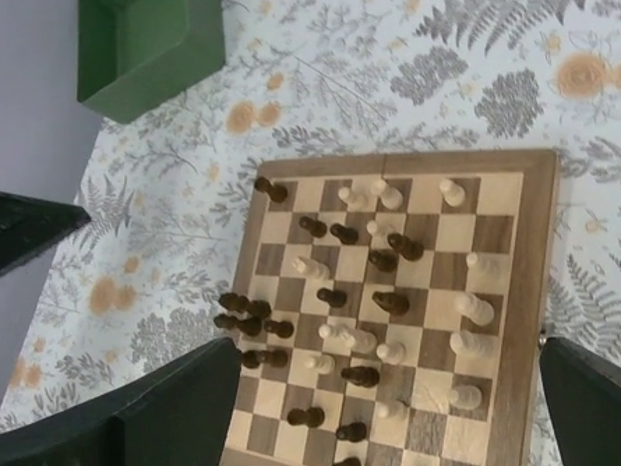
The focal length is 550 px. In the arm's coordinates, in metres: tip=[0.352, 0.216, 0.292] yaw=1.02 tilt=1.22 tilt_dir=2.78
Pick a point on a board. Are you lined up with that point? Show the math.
Board: pixel (503, 218)
Where the gripper would land if lowered straight down: (568, 415)
Error right in the image ~ -0.029 m
Error up in the image ~ 0.144 m
Image right, in the arm's axes = (cos(yaw), sin(yaw)) = (cos(1.02), sin(1.02)) = (0.523, 0.852)
Image up, in the arm's axes = (-sin(yaw), cos(yaw)) = (-0.852, 0.523)
Move = error right * image right + error up * image up = -0.029 * (0.523, 0.852) + 0.144 * (-0.852, 0.523) = (-0.138, 0.051) m
New position = tip + move = (0.352, 0.216) + (-0.138, 0.051) = (0.214, 0.267) m
Distance to move = sqrt((-0.138)**2 + 0.051**2) = 0.147 m
Lined up (within 0.02 m)? 0.147 >= 0.02, so no
